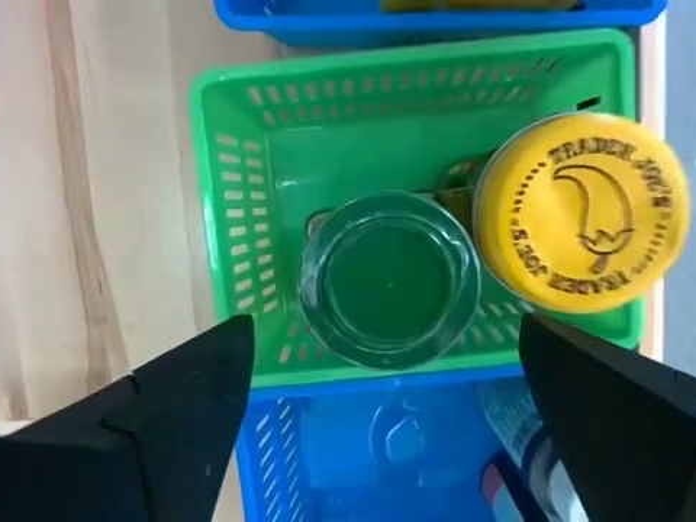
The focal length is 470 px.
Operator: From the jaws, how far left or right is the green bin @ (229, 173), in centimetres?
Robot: 5.8 centimetres to the left.
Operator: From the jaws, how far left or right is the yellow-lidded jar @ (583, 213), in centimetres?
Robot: 4.4 centimetres to the right.
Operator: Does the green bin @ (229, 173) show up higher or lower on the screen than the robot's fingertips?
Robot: Higher.
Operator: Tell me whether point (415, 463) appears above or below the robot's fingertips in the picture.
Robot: Below.
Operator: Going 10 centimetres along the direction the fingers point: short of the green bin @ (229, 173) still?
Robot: No.
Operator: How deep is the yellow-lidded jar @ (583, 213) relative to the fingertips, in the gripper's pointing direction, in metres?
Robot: 0.013 metres.
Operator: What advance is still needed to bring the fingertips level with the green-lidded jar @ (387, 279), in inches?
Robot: 0.4 inches.
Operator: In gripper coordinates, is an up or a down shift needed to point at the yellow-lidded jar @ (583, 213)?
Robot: Up.
